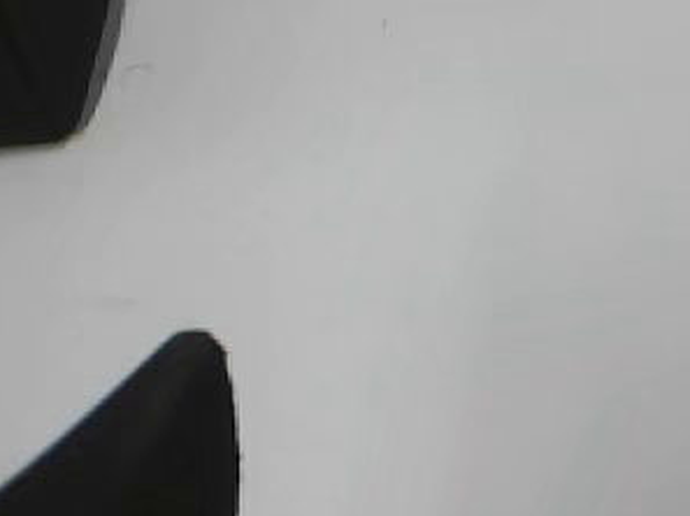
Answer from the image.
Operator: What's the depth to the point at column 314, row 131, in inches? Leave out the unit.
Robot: 16.2
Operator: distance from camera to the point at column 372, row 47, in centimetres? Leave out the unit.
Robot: 43.3
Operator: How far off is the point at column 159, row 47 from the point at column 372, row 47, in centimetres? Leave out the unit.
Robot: 8.1
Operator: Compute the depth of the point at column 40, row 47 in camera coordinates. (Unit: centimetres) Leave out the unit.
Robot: 40.0
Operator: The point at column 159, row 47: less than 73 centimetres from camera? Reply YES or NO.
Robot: YES
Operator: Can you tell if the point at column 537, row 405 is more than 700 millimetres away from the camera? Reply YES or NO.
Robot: NO
